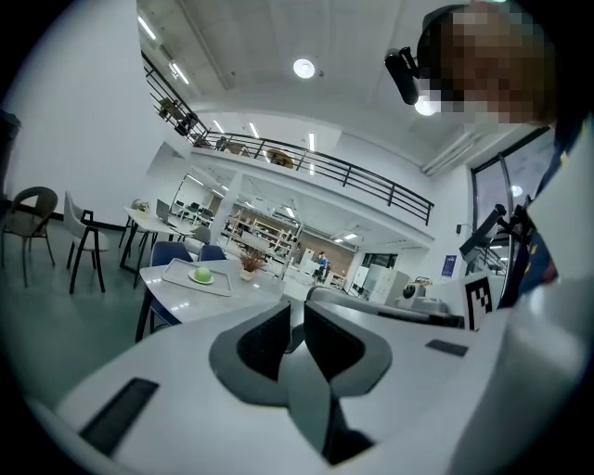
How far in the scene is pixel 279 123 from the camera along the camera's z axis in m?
4.677

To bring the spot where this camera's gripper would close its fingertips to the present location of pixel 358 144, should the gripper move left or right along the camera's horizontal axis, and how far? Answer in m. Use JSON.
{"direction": "right", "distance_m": 1.786}

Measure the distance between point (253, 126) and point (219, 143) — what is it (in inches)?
90.80

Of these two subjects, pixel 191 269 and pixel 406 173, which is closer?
pixel 191 269

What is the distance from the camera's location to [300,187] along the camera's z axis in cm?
301.2

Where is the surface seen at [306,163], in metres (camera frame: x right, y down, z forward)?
(0.304, -1.859, 3.350)

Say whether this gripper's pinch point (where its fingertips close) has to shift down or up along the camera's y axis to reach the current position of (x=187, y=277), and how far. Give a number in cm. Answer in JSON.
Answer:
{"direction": "down", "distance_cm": 16.9}

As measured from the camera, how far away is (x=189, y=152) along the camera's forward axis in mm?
3463

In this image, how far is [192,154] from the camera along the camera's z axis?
352.6cm

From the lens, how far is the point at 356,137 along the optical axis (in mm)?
3358

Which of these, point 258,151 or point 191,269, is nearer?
point 191,269

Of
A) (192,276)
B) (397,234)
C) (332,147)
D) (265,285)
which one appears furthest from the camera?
(332,147)

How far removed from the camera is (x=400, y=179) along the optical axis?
121.76 inches

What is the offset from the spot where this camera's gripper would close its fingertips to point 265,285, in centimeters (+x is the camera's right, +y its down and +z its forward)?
(-24.8, 35.5, 99.8)

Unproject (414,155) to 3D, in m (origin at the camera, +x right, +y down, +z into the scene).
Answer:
(3.326, -2.251, 2.869)

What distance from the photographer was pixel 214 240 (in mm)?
3171

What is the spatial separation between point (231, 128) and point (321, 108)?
16.254 feet

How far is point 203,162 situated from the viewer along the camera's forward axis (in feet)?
11.390

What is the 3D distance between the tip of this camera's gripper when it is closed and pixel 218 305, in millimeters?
636

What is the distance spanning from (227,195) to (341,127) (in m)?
3.582

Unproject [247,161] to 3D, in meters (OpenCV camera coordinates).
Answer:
(-1.177, -1.842, 3.137)

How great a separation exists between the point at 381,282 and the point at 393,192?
247.9cm

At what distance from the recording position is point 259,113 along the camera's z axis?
140.94 inches

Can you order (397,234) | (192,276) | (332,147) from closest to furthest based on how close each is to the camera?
(192,276) → (397,234) → (332,147)

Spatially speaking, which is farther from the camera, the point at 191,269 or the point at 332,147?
the point at 332,147

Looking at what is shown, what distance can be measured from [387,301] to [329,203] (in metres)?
2.853

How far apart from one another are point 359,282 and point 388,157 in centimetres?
453.8
